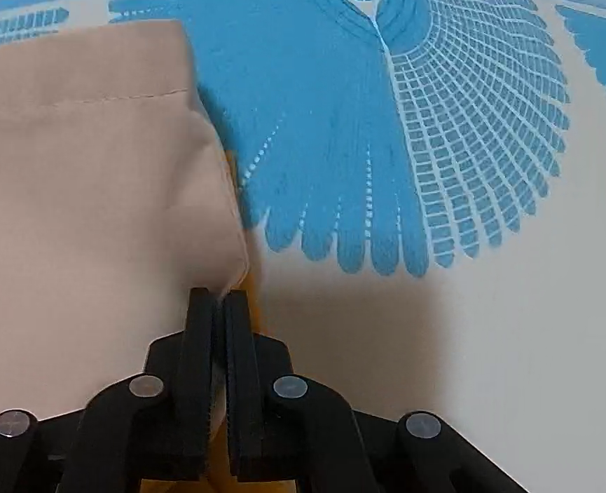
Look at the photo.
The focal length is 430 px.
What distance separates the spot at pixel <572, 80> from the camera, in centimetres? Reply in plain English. Its depth is about 22.1 cm.
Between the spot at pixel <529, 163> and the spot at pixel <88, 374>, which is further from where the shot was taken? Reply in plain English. The more distant is the spot at pixel <529, 163>.
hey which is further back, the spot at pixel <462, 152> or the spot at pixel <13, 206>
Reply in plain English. That's the spot at pixel <462, 152>.
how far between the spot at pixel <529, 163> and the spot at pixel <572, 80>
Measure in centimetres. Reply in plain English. Straight line: 8.5 cm.
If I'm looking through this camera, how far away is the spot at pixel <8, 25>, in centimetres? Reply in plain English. The spot at pixel <8, 25> sits about 15.7 cm away.
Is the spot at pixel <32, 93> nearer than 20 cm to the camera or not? Yes
